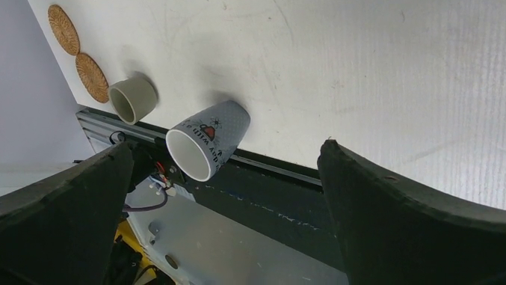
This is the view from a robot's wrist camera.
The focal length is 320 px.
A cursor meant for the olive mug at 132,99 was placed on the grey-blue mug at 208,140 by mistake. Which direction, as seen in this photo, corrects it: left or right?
left
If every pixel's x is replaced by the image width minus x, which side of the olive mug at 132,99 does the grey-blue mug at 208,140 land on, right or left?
left
